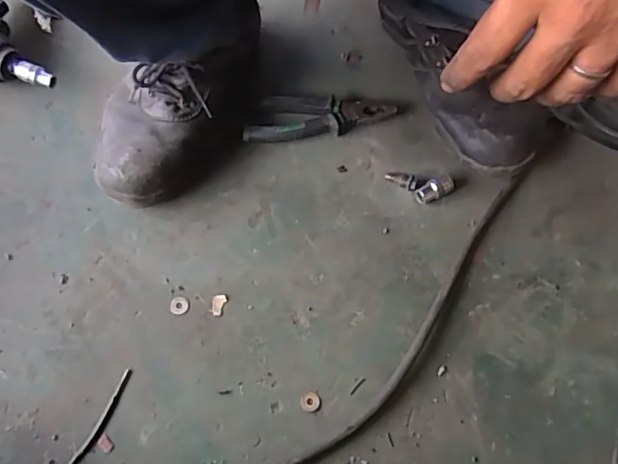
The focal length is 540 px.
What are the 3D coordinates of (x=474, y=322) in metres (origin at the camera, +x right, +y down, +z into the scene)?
(0.167, 0.092, 0.546)

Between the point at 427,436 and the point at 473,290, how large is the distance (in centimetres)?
15.4

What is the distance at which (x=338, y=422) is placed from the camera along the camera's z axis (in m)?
0.50

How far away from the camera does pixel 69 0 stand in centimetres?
34.5

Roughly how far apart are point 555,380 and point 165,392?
0.38m

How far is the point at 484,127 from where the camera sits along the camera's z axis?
565 mm

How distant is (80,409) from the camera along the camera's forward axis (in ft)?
1.63

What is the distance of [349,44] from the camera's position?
0.68 m

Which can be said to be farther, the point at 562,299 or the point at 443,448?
the point at 562,299

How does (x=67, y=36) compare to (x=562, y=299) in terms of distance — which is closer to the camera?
(x=562, y=299)

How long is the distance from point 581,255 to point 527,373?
14.5cm

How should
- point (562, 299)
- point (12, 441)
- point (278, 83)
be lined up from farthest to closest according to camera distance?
point (278, 83) → point (562, 299) → point (12, 441)

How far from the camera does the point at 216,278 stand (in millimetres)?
555

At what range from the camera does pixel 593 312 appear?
21.74 inches

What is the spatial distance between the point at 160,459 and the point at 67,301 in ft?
0.60

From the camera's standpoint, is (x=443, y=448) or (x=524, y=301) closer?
(x=443, y=448)

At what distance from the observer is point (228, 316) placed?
54.0 cm

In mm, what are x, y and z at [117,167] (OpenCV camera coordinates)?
(-191, -65, 538)

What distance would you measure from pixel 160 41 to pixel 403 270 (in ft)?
1.05

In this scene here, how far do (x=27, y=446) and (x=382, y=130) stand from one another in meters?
0.49

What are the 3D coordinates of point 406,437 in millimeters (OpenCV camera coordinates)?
(90, 189, 498)

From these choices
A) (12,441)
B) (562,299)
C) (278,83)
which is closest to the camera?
(12,441)

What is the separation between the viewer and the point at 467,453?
0.49 m
